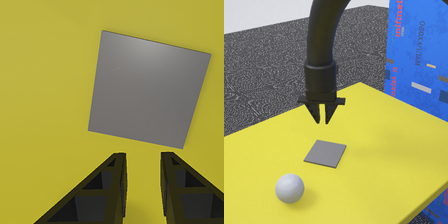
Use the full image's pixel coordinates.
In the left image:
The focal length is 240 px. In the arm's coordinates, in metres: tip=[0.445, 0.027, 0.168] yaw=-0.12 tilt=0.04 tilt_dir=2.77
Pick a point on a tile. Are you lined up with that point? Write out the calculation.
Tile: pixel (145, 89)
Where the gripper would land: (147, 98)
Error right in the picture ≈ -0.001 m
Error up in the picture ≈ 0.008 m
Picture right, in the arm's axes = (cos(yaw), sin(yaw)) = (cos(-0.12), sin(-0.12)) = (0.993, -0.120)
Picture up, in the arm's axes = (-sin(yaw), cos(yaw)) = (0.120, 0.993)
Move = error right × picture right + error up × picture up = -0.001 × (0.993, -0.120) + 0.008 × (0.120, 0.993) = (0.000, 0.008) m
Target = tip + move = (0.445, 0.027) + (0.000, 0.008) = (0.445, 0.035) m
Distance to move = √(0.000² + 0.008²) = 0.008 m
Lined up (within 0.02 m)? 0.008 < 0.02, so yes
